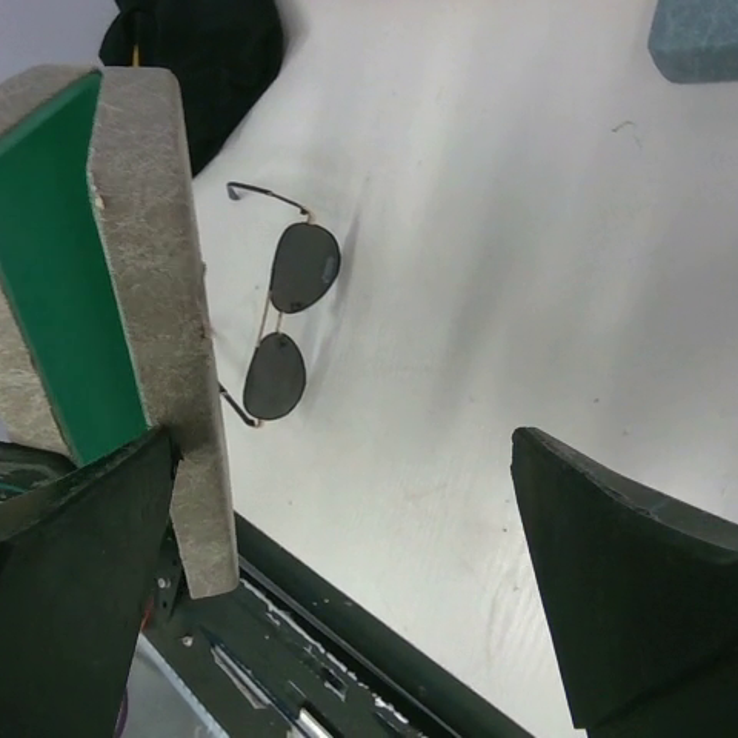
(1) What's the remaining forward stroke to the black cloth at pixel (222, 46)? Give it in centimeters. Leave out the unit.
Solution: 42.8
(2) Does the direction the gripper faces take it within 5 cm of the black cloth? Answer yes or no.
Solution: No.
